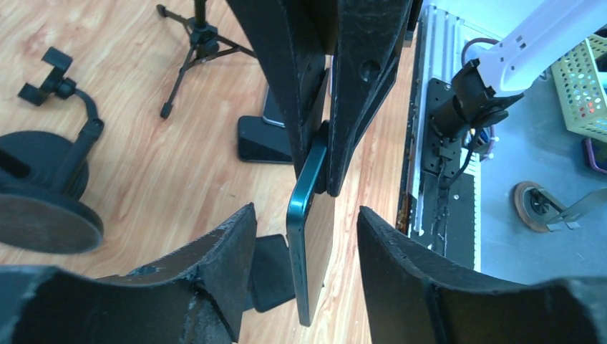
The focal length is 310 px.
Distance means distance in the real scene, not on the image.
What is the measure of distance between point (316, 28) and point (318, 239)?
4.47 inches

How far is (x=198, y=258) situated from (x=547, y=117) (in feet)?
2.639

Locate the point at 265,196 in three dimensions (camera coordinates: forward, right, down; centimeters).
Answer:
(42.6, -6.0, 3.0)

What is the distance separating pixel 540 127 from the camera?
25.20 inches

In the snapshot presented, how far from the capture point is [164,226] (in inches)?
14.89

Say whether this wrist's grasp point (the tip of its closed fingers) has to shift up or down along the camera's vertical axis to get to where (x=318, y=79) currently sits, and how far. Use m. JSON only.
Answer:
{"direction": "up", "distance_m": 0.065}

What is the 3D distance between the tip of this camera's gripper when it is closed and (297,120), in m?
0.043

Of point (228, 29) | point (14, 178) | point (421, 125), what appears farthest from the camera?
point (421, 125)

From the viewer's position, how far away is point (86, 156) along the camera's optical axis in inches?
14.12

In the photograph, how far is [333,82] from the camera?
0.129 metres

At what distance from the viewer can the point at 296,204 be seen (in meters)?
0.129

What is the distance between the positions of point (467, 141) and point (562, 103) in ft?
0.951

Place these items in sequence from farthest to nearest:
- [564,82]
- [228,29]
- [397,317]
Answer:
[564,82] > [228,29] > [397,317]

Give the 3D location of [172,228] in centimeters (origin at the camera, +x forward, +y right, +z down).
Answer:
(37.9, -16.8, 6.6)

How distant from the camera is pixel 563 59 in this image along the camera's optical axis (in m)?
0.694

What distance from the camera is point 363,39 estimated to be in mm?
106

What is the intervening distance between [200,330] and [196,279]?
0.042 ft

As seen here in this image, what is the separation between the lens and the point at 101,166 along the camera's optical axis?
38.1cm

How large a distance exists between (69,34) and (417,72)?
1.880 feet

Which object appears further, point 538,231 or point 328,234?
point 538,231

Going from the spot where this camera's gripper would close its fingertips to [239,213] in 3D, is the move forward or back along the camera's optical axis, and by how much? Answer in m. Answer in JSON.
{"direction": "back", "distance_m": 0.021}

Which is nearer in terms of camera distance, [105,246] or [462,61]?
[105,246]

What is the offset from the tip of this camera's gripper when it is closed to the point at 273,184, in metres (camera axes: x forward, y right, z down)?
(0.286, -0.048, -0.004)

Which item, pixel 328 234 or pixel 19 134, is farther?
pixel 19 134

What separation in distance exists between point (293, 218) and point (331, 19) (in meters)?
0.087

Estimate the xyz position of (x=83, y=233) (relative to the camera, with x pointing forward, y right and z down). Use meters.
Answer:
(0.302, -0.222, 0.057)

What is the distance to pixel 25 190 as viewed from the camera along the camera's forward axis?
10.12 inches
